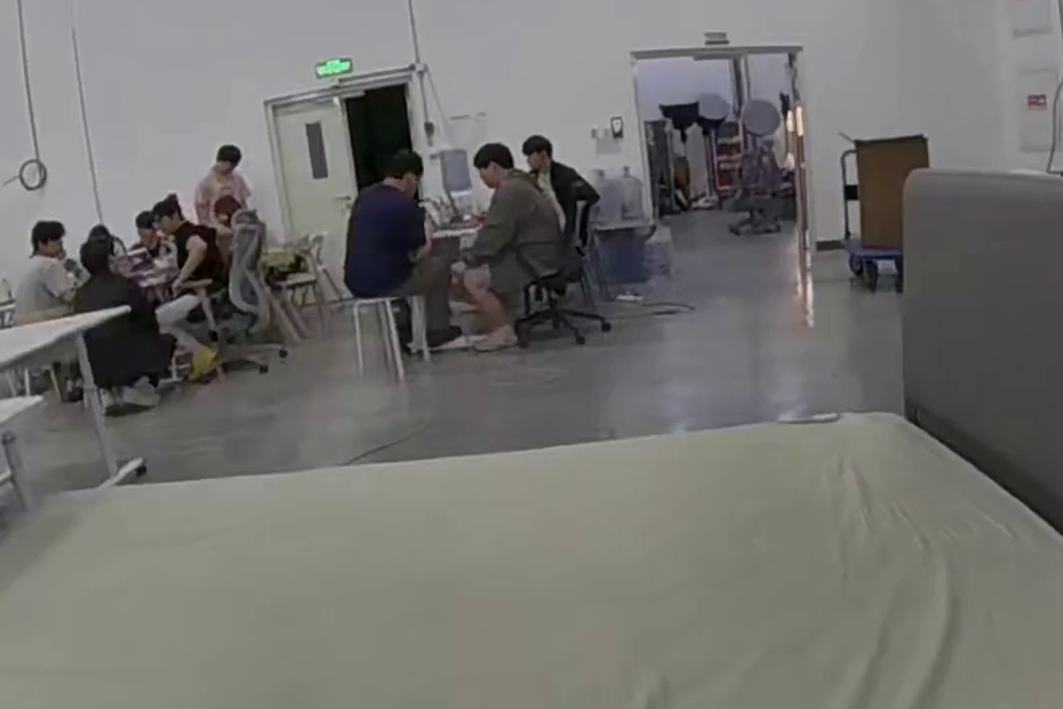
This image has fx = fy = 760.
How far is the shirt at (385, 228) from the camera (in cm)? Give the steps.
Real span: about 61.9 cm
Edge pixels: (381, 296), (389, 185)
Span in pixels = sqrt((389 - 381)^2 + (296 - 185)^2) = 111 px
Depth = focal length * real span / span in pixels = 760 * 61.9 / 111 = 423.8 cm
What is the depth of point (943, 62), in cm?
633.8
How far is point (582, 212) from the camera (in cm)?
513.6
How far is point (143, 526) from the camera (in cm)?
141.1
